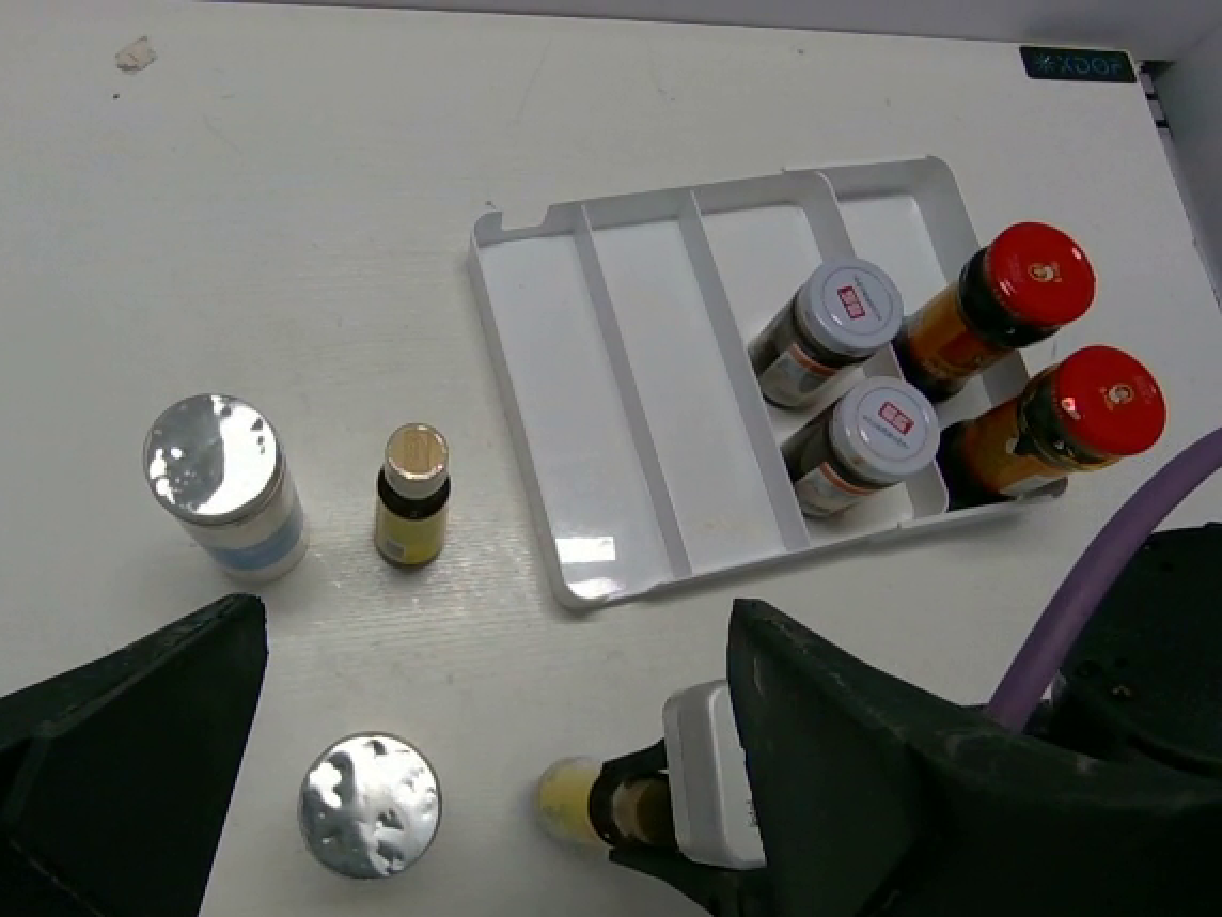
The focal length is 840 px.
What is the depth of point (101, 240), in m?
0.539
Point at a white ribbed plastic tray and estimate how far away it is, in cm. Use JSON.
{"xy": [627, 304], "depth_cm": 58.3}
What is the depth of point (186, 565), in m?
0.496
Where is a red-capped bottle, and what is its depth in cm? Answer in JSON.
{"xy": [1090, 411], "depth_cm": 45.6}
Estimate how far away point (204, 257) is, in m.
0.547
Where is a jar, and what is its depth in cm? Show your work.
Pixel: (844, 315)
Endpoints: (756, 374), (890, 279)
Apparent size = sqrt((890 - 756)^2 + (374 - 279)^2) = 164 px
Physical size: about 10.1 cm
Depth = focal length * physical size / apparent size = 840 * 10.1 / 164 = 51.7 cm
